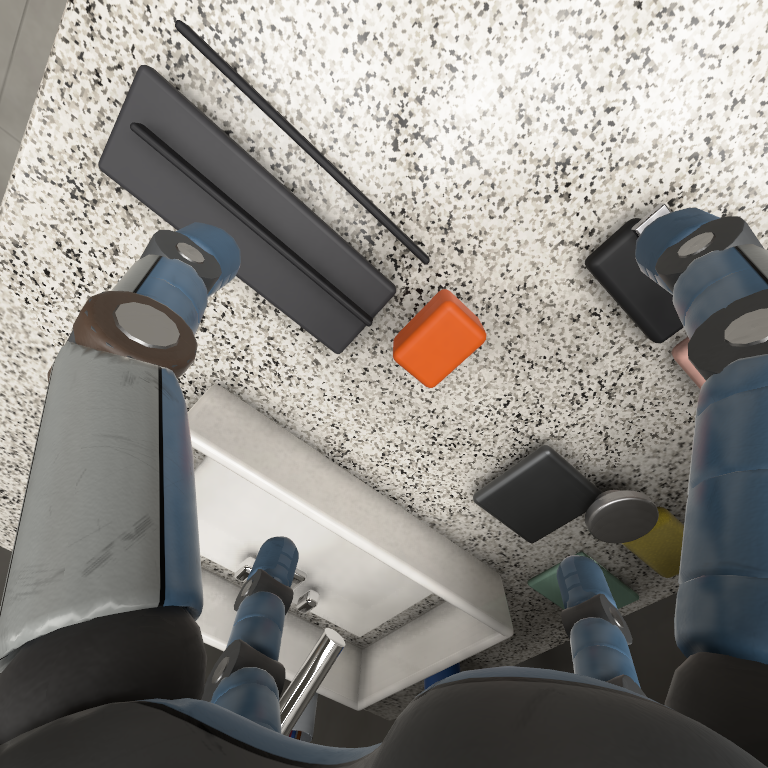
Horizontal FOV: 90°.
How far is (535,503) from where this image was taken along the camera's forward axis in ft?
1.709

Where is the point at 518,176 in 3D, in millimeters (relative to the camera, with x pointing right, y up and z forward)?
(125, 193, 358)

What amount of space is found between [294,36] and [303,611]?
2.431 ft

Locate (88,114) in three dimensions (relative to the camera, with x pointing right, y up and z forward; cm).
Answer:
(-26.8, 24.5, 34.9)

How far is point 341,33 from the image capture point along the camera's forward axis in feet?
1.031

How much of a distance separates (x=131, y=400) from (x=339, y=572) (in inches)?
25.76

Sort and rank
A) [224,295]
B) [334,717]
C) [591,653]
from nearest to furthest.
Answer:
[591,653]
[224,295]
[334,717]

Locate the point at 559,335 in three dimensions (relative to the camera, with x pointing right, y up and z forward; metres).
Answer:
(0.197, 0.054, 0.432)

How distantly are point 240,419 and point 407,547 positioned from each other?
10.84 inches

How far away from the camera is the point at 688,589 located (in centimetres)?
5.1

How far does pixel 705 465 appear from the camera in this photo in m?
0.059

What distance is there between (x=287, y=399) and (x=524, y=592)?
52.6cm

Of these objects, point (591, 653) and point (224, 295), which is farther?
point (224, 295)

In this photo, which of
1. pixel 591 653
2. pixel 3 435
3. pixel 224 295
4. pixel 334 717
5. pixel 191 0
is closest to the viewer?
pixel 591 653

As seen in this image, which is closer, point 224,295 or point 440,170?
point 440,170

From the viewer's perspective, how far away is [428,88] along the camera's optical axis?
0.329m

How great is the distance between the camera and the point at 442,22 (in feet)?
1.012

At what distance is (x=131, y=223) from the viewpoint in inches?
15.51

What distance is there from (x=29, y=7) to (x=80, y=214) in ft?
3.846

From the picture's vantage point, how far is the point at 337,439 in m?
0.518

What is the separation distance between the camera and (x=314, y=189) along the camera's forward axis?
0.371 m

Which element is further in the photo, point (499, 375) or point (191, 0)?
point (499, 375)

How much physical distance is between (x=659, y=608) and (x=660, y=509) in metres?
0.411
